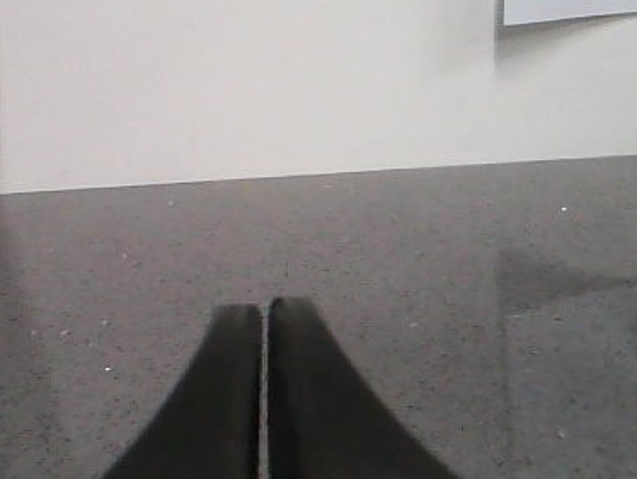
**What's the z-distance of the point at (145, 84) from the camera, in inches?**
Around 27.4 in.

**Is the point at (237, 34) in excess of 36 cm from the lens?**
Yes.

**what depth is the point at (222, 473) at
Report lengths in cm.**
Around 7.7 cm.

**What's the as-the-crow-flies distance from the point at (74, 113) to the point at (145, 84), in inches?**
Around 2.7 in.

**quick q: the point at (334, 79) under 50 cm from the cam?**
No.

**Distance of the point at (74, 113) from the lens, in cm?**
Around 70.2 cm.

